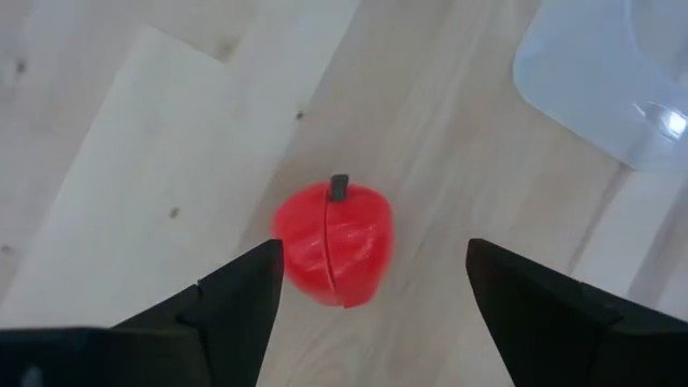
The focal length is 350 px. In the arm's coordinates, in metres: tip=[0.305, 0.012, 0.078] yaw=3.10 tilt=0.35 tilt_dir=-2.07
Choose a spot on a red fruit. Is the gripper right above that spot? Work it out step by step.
Red fruit: pixel (333, 219)
Spot straight below the gripper: (356, 238)
Error right in the picture ≈ -0.009 m
Error up in the picture ≈ 0.008 m
Picture right, in the arm's axes = (cos(yaw), sin(yaw)) = (cos(3.10), sin(3.10)) = (-0.999, 0.042)
Picture up, in the arm's axes = (-sin(yaw), cos(yaw)) = (-0.042, -0.999)
Move = error right × picture right + error up × picture up = -0.009 × (-0.999, 0.042) + 0.008 × (-0.042, -0.999) = (0.009, -0.008) m
Target = tip + move = (0.305, 0.012) + (0.009, -0.008) = (0.314, 0.004) m
Length of the move = √(0.009² + (-0.008)²) = 0.012 m
Lined up (within 0.02 m)? 0.012 < 0.02, so yes
